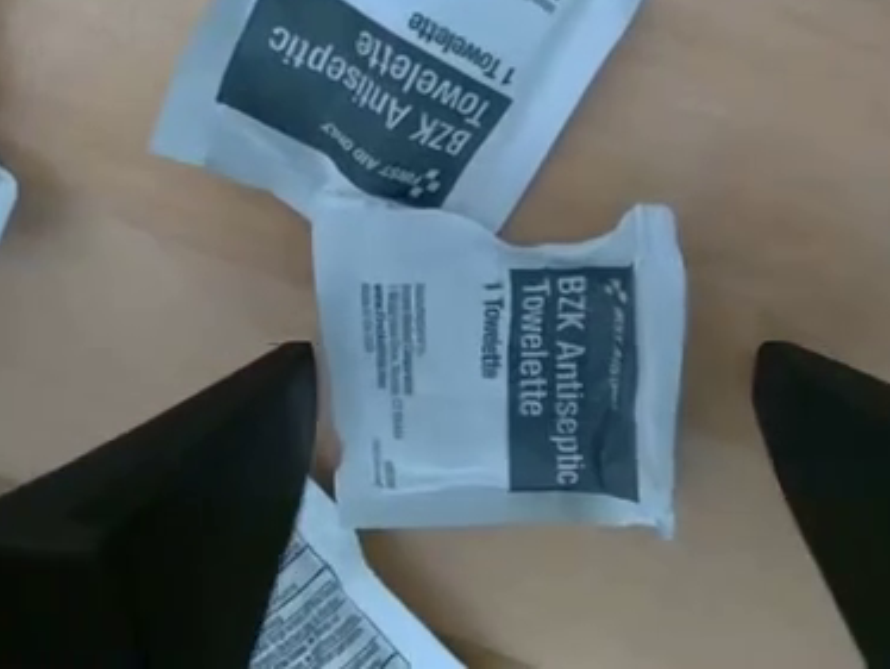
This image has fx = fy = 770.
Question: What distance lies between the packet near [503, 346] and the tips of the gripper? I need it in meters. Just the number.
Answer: 0.008

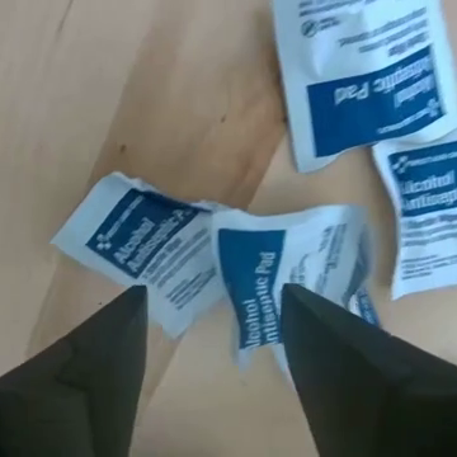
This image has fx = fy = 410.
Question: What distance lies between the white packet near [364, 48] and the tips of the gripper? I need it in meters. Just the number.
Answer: 0.072

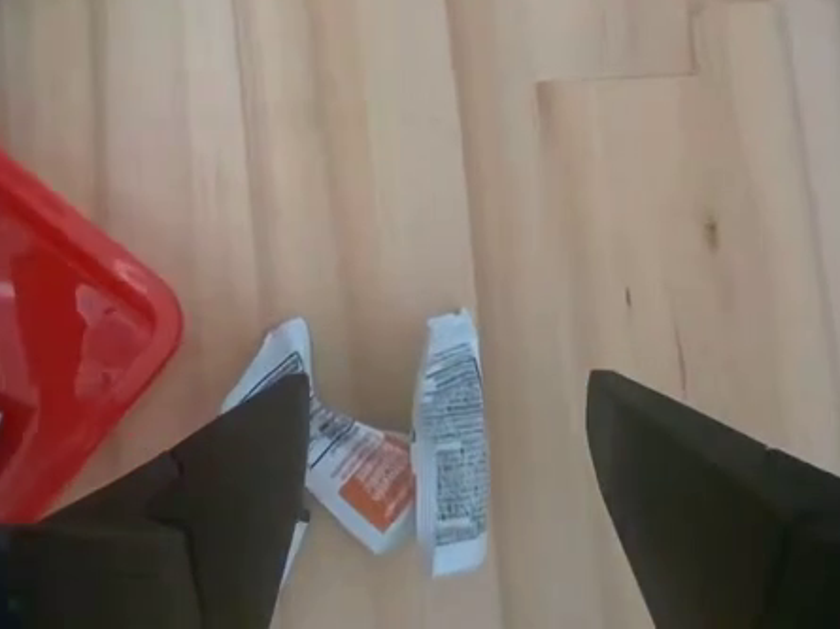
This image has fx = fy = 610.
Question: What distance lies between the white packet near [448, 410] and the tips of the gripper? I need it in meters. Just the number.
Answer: 0.043

